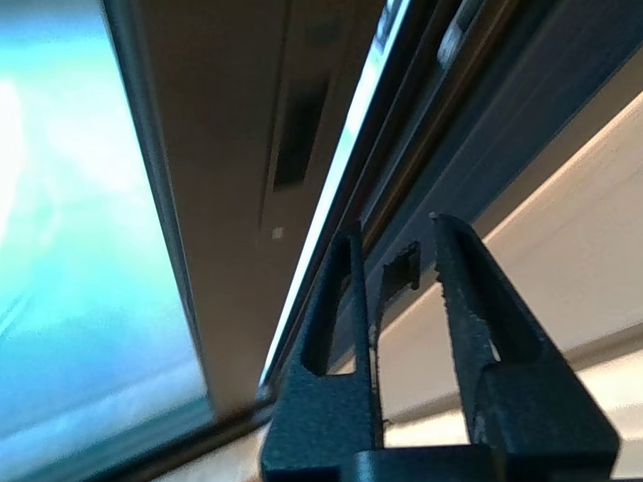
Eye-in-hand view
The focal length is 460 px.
[request] What's the distance to the spot at pixel column 481, row 16 from the camera position? Use centimetres.
[reply] 20.7 centimetres
[request] For the spot at pixel column 248, row 464 and the spot at pixel column 453, row 159, which is farther from the camera?
[reply] The spot at pixel column 248, row 464
[request] What depth does the camera see the spot at pixel column 517, row 43 at? Use centimetres.
[reply] 20.5 centimetres
[request] Which one is deeper in the image, the spot at pixel column 430, row 311 or the spot at pixel column 415, row 84?
[reply] The spot at pixel column 430, row 311
[request] Estimate how far from the lens the spot at pixel column 430, row 81 is. Use centimetres.
[reply] 25.3 centimetres
[request] how far away is the spot at pixel column 517, row 43 from the spot at pixel column 248, row 464
Use centimetres.
[reply] 110.0 centimetres
